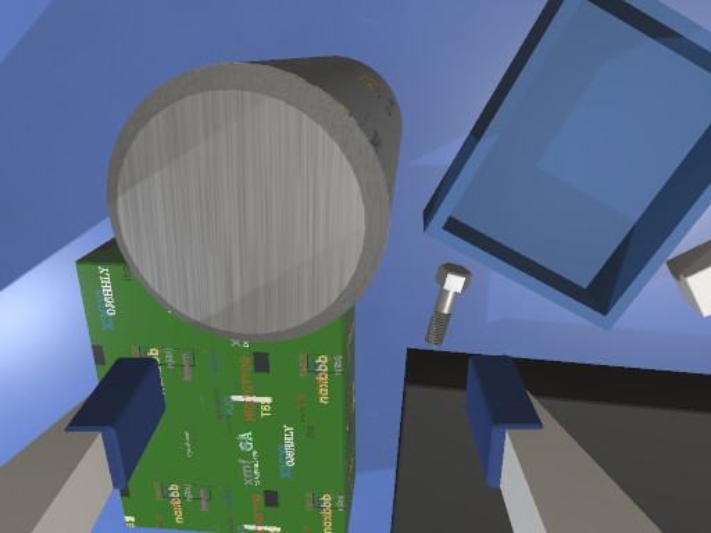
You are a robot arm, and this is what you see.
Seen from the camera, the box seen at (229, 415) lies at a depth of 22.7 centimeters.
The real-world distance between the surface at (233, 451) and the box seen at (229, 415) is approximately 1.8 centimeters.
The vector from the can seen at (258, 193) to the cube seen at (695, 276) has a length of 18.6 centimeters.
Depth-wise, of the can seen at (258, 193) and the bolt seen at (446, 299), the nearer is the can.
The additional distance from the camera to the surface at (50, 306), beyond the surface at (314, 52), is 5.1 centimeters.
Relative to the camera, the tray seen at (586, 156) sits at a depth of 21.8 centimeters.
